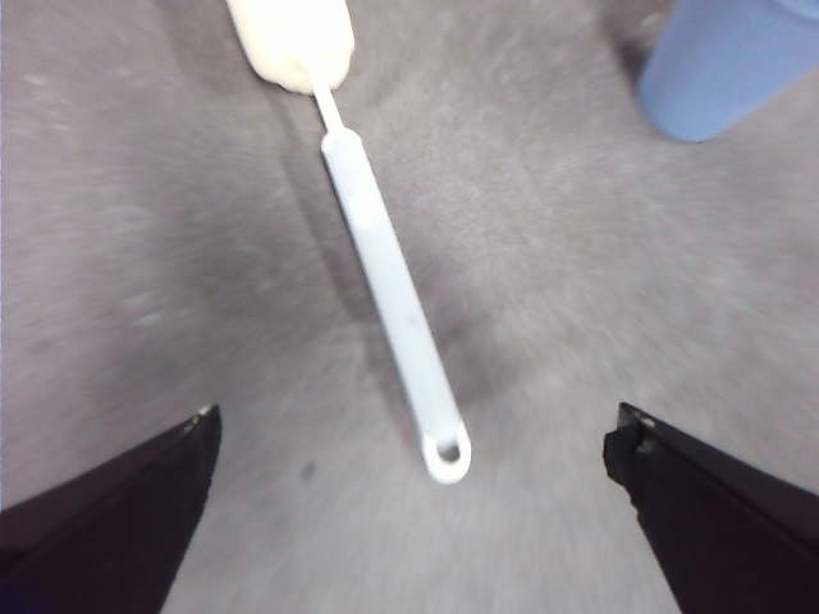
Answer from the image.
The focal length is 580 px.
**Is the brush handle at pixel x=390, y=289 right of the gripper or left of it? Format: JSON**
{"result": "left"}

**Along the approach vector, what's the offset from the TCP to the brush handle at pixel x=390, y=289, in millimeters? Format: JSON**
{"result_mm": 133}

